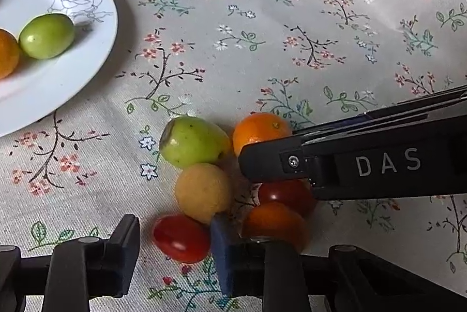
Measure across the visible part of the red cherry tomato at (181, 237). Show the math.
Physical size ≈ 2.1 cm
Endpoints: (170, 259), (192, 219)
Apparent size = √((192 − 170)² + (259 − 219)²) = 46 px
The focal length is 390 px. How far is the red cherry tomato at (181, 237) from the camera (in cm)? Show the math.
Distance = focal length × physical size ÷ apparent size = 390 × 2.1 ÷ 46 = 17.8 cm
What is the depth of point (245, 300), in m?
0.16
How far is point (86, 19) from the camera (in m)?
0.26
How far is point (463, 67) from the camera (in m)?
0.30
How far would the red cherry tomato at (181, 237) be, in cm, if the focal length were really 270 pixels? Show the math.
Distance = focal length × physical size ÷ apparent size = 270 × 2.1 ÷ 46 = 12.3 cm
